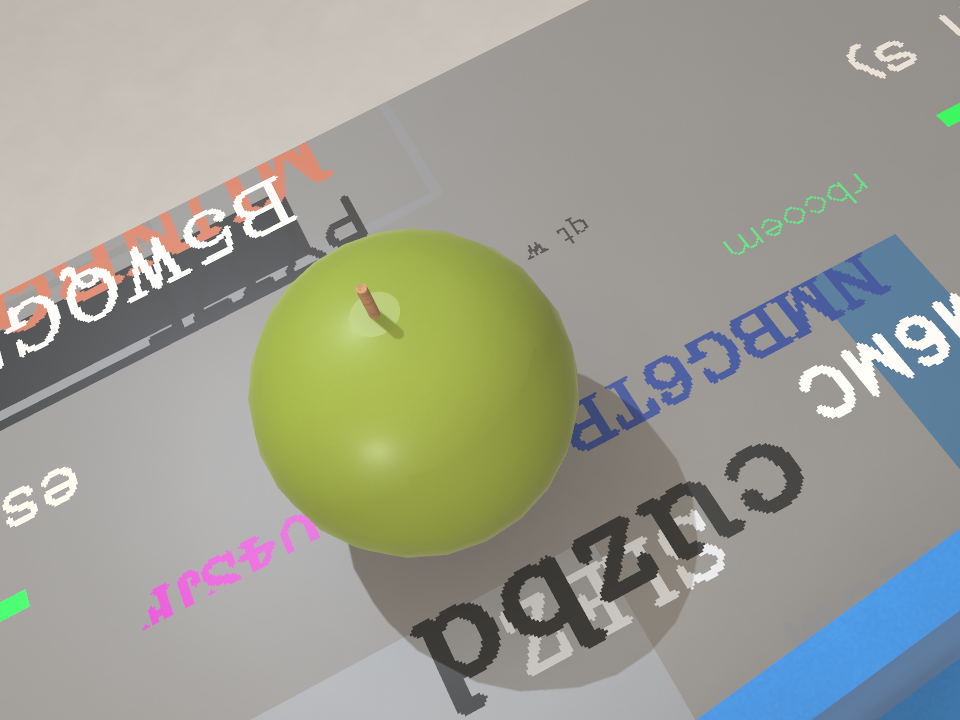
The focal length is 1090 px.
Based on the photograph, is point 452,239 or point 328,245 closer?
point 452,239

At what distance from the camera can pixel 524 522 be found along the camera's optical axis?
284 mm

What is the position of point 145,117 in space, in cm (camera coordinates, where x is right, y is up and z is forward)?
(-45.5, 33.0, 148.2)

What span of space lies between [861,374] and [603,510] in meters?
0.077

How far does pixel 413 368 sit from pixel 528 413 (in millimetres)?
28

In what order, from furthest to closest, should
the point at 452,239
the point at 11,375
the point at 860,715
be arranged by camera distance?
the point at 11,375 → the point at 452,239 → the point at 860,715

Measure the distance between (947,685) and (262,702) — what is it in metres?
0.162

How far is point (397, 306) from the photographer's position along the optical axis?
23.5 cm

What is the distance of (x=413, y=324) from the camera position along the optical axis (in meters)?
0.233

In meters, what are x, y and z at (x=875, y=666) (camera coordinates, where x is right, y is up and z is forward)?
(0.065, -0.051, 0.180)

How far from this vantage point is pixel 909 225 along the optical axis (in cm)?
30.5

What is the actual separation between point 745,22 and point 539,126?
0.249ft

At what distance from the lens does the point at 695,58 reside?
0.350 meters

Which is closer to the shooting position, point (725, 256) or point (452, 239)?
point (452, 239)

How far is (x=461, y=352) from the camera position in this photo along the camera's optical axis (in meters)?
0.231

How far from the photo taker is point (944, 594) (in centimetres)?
18.3

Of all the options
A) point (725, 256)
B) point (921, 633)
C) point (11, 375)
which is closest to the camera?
point (921, 633)

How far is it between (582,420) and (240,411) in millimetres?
100

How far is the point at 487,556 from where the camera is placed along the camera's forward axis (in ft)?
0.923

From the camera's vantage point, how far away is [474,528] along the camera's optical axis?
245 mm

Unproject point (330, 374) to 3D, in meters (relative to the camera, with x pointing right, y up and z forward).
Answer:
(-0.032, -0.003, 0.232)

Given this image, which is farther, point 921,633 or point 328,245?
point 328,245

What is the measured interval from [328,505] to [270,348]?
3.8 centimetres
